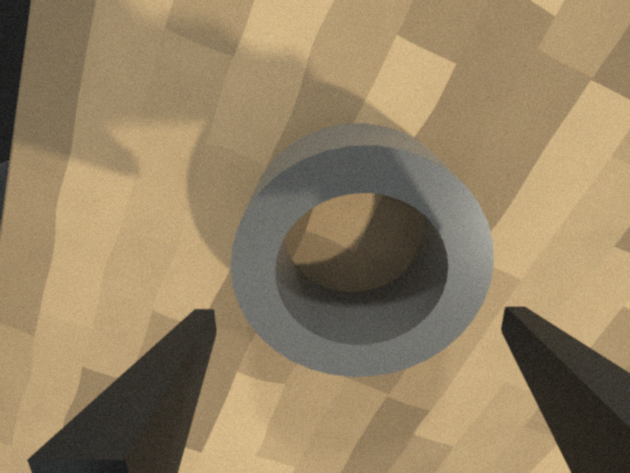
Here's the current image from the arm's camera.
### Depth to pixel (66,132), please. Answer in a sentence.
Pixel (66,132) has a depth from the camera of 8.6 inches.

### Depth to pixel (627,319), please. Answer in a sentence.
Pixel (627,319) has a depth from the camera of 10.2 inches.

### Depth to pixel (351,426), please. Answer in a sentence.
Pixel (351,426) has a depth from the camera of 11.7 inches.

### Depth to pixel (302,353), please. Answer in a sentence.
Pixel (302,353) has a depth from the camera of 8.3 inches.

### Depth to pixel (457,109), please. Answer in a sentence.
Pixel (457,109) has a depth from the camera of 8.3 inches.

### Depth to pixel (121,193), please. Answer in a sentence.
Pixel (121,193) has a depth from the camera of 9.1 inches.

